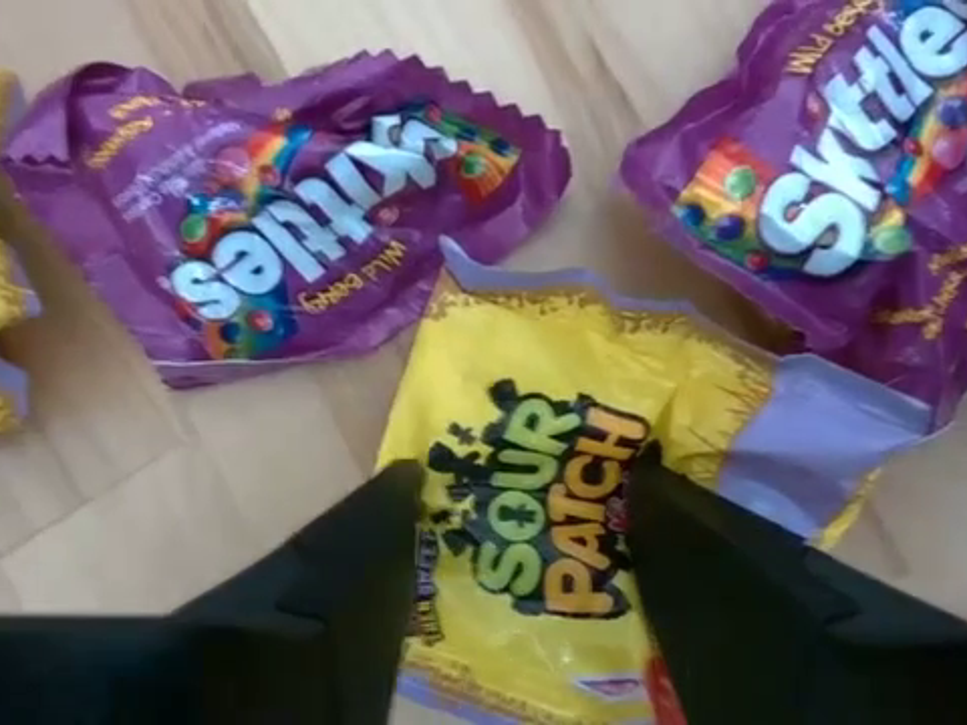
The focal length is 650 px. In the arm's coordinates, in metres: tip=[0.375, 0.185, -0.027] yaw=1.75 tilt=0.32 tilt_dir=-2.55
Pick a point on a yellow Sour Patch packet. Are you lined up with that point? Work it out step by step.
Yellow Sour Patch packet: at (553, 534)
Spot straight below the gripper: (523, 478)
Offset right in the image ≈ 0.004 m
Offset up in the image ≈ -0.004 m
Image right, in the arm's axes = (cos(yaw), sin(yaw)) = (cos(1.75), sin(1.75)) = (-0.178, 0.984)
Image up, in the arm's axes = (-sin(yaw), cos(yaw)) = (-0.984, -0.178)
Move = offset right * image right + offset up * image up = 0.004 * (-0.178, 0.984) + (-0.004) * (-0.984, -0.178) = (0.003, 0.005) m
Target = tip + move = (0.375, 0.185) + (0.003, 0.005) = (0.378, 0.190) m
Distance to move = sqrt(0.003^2 + 0.005^2) = 0.006 m
Lined up (within 0.02 m)? 0.006 < 0.02, so yes
